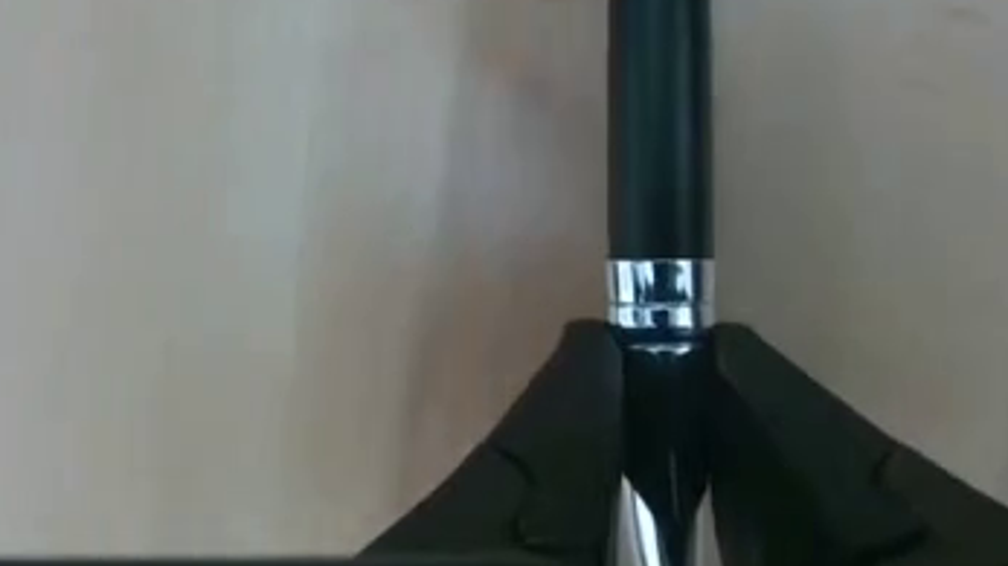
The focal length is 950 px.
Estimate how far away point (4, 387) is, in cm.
12.3
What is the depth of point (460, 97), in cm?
11.3
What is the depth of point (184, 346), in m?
0.12
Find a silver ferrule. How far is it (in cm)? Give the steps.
Position in the image: (663, 288)
Endpoints: (608, 296), (713, 296)
Span in pixels = 713 − 608 = 105 px
Physical span ≈ 1.1 cm
Distance = focal length × physical span ÷ span in pixels = 950 × 1.1 ÷ 105 = 10.0 cm
